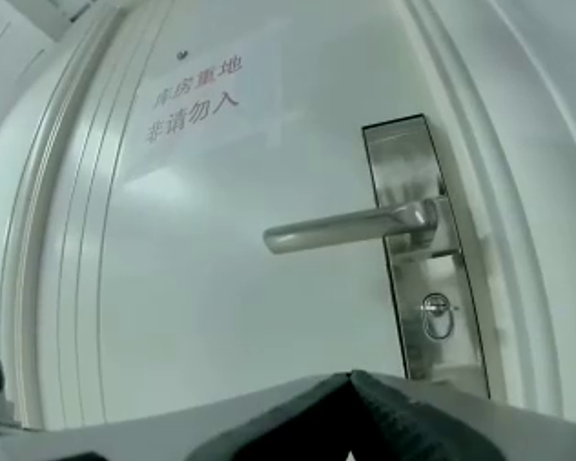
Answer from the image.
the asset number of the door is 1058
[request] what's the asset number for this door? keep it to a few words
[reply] it's 1058
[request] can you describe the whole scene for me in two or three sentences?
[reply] the camera looks up at a closed white door with a silver lever handle on a shiny metal lock plate. a paper notice with red chinese writing is stuck on the upper part of the door. dark gripper parts show at the bottom edge.
[request] whats closer to the camera the spot at (420,128) or the spot at (301,90)
[reply] spot at (420,128)
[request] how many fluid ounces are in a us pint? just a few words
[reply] 16 fluid ounces
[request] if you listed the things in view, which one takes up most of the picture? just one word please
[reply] door
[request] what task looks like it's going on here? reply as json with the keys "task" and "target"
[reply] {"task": "reaching to open something", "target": "door handle"}
[request] Which lies at a shorter distance from the camera: the silver lever handle at (349,228) or the red sign at (197,92)?
[reply] silver lever handle
[request] The steel lock plate at (412,174) — depth, in centimetres? Leave out the unit.
[reply] 24.3
